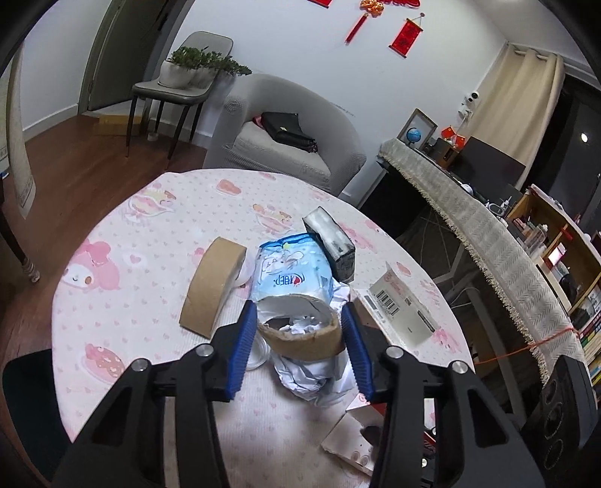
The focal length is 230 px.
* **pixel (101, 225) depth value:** 13.9 centimeters
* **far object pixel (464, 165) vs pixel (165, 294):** Pixel (464, 165)
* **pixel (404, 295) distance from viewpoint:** 18.5 centimeters
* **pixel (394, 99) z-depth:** 126.7 centimeters
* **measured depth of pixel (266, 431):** 10.4 centimeters
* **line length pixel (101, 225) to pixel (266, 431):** 19.6 centimeters
